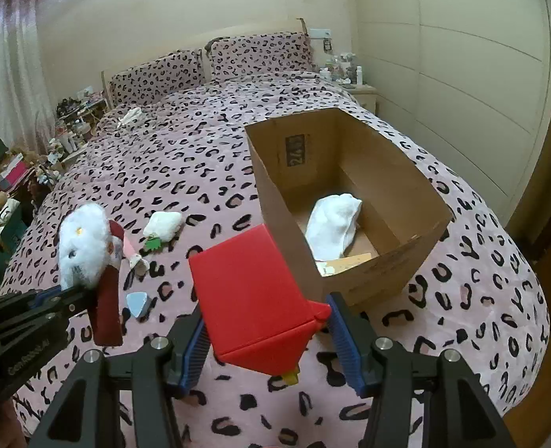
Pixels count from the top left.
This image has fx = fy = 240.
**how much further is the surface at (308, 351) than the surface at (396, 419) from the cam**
8.8 in.

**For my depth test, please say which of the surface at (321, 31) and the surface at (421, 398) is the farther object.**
The surface at (321, 31).

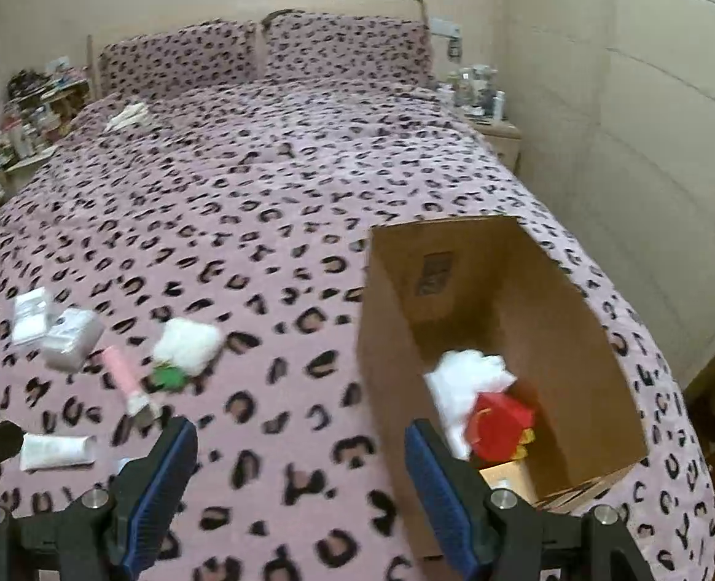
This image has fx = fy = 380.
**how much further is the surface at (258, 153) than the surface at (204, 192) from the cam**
5.3 in.

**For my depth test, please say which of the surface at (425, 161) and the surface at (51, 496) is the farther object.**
The surface at (425, 161).

